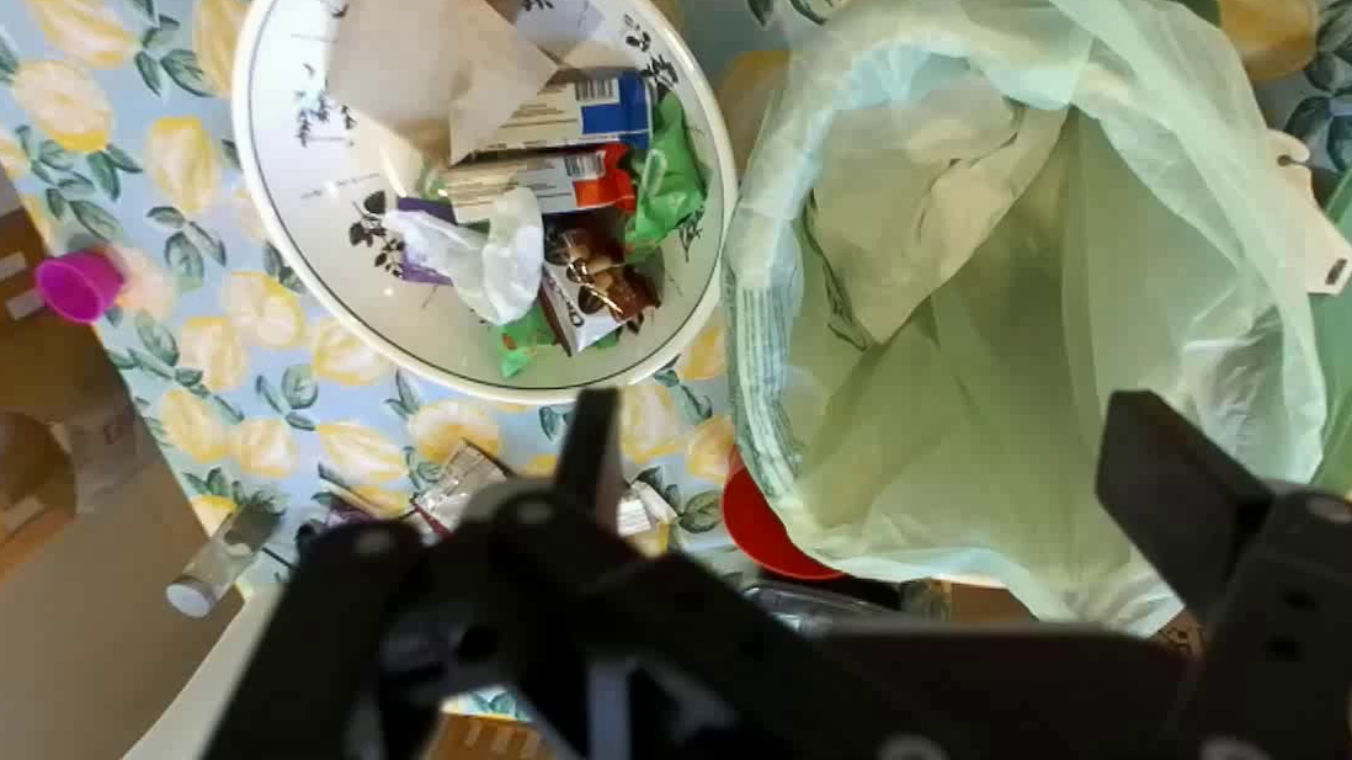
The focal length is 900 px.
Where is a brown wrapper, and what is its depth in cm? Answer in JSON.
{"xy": [596, 286], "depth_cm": 59.9}
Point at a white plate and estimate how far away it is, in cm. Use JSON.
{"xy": [319, 200], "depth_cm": 62.7}
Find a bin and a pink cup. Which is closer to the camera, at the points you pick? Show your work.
Bin: at (762, 365), depth: about 41.1 cm
Pink cup: at (78, 286), depth: about 74.3 cm
Depths: 41.1 < 74.3
Answer: bin
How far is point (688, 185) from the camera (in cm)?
55.1
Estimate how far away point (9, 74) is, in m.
0.68
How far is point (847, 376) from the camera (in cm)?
48.0
